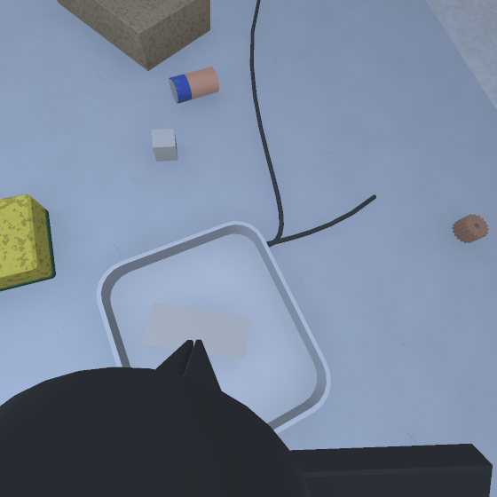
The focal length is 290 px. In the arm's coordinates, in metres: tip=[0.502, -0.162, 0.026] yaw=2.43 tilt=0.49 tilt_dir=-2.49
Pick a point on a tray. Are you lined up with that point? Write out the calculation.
Tray: at (228, 286)
Spot straight below the gripper: (202, 350)
Offset right in the picture ≈ 0.022 m
Offset up in the picture ≈ 0.054 m
Picture right, in the arm's axes = (cos(yaw), sin(yaw)) = (cos(2.43), sin(2.43)) = (-0.757, 0.653)
Picture up, in the arm's axes = (-sin(yaw), cos(yaw)) = (-0.653, -0.757)
Move = offset right * picture right + offset up * picture up = 0.022 * (-0.757, 0.653) + 0.054 * (-0.653, -0.757) = (-0.052, -0.027) m
Goal = tip + move = (0.502, -0.162) + (-0.052, -0.027) = (0.450, -0.189) m
Distance to move = sqrt((-0.052)^2 + (-0.027)^2) = 0.059 m
Lined up (within 0.02 m)? 0.059 >= 0.02, so no
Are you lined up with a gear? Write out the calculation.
Gear: at (470, 228)
Spot straight below the gripper: (202, 350)
Offset right in the picture ≈ 0.271 m
Offset up in the picture ≈ 0.111 m
Picture right, in the arm's axes = (cos(yaw), sin(yaw)) = (cos(2.43), sin(2.43)) = (-0.757, 0.653)
Picture up, in the arm's axes = (-sin(yaw), cos(yaw)) = (-0.653, -0.757)
Move = offset right * picture right + offset up * picture up = 0.271 * (-0.757, 0.653) + 0.111 * (-0.653, -0.757) = (-0.278, 0.093) m
Goal = tip + move = (0.502, -0.162) + (-0.278, 0.093) = (0.224, -0.069) m
Distance to move = sqrt((-0.278)^2 + 0.093^2) = 0.293 m
Lined up (within 0.02 m)? 0.293 >= 0.02, so no
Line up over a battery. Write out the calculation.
Battery: at (194, 84)
Spot straight below the gripper: (202, 350)
Offset right in the picture ≈ -0.015 m
Offset up in the picture ≈ 0.273 m
Picture right, in the arm's axes = (cos(yaw), sin(yaw)) = (cos(2.43), sin(2.43)) = (-0.757, 0.653)
Picture up, in the arm's axes = (-sin(yaw), cos(yaw)) = (-0.653, -0.757)
Move = offset right * picture right + offset up * picture up = -0.015 * (-0.757, 0.653) + 0.273 * (-0.653, -0.757) = (-0.167, -0.216) m
Goal = tip + move = (0.502, -0.162) + (-0.167, -0.216) = (0.335, -0.378) m
Distance to move = sqrt((-0.167)^2 + (-0.216)^2) = 0.273 m
Lined up already (within 0.02 m)? 0.273 >= 0.02, so no
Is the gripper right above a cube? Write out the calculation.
Cube: at (164, 145)
Spot straight below the gripper: (202, 350)
Offset right in the picture ≈ -0.042 m
Offset up in the picture ≈ 0.191 m
Picture right, in the arm's axes = (cos(yaw), sin(yaw)) = (cos(2.43), sin(2.43)) = (-0.757, 0.653)
Picture up, in the arm's axes = (-sin(yaw), cos(yaw)) = (-0.653, -0.757)
Move = offset right * picture right + offset up * picture up = -0.042 * (-0.757, 0.653) + 0.191 * (-0.653, -0.757) = (-0.093, -0.172) m
Goal = tip + move = (0.502, -0.162) + (-0.093, -0.172) = (0.409, -0.334) m
Distance to move = sqrt((-0.093)^2 + (-0.172)^2) = 0.196 m
Lined up (within 0.02 m)? 0.196 >= 0.02, so no
